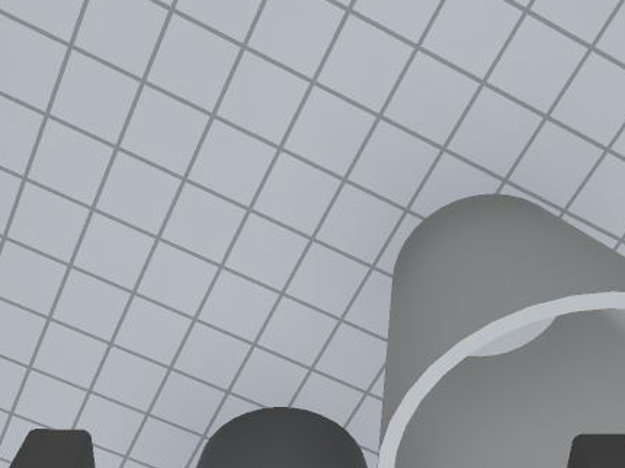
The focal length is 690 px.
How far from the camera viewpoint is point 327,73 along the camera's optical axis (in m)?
0.18

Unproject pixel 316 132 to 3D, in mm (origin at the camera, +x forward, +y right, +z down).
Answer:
(182, 1, -26)

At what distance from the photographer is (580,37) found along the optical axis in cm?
17.3

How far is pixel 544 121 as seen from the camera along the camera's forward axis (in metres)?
0.18

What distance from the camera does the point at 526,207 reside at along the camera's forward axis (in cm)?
17.4

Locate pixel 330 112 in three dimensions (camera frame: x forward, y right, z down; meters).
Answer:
(0.180, 0.005, -0.031)

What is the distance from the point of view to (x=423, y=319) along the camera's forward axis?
0.441 feet

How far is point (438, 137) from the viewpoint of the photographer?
18.3 centimetres

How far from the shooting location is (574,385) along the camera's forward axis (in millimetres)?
180

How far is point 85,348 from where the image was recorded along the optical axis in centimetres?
20.7

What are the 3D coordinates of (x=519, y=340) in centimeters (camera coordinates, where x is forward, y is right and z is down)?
(20.1, 6.0, 3.1)

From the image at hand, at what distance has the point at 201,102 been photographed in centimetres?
17.9
